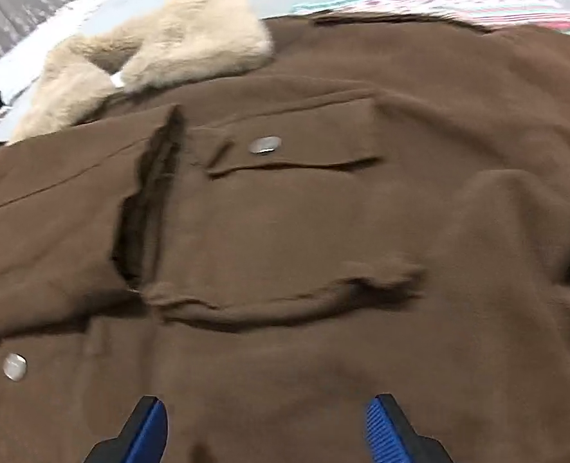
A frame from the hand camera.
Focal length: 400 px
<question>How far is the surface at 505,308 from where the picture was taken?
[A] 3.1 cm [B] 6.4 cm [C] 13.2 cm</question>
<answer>[C]</answer>
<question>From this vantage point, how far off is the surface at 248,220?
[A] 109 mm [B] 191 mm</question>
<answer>[B]</answer>
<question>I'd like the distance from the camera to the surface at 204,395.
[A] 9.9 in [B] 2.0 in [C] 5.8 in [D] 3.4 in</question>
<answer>[C]</answer>
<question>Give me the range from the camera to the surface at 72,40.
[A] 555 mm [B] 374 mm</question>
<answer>[B]</answer>
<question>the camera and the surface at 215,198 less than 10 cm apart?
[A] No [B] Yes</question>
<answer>[A]</answer>
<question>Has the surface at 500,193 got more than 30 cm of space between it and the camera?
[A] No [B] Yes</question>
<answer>[A]</answer>
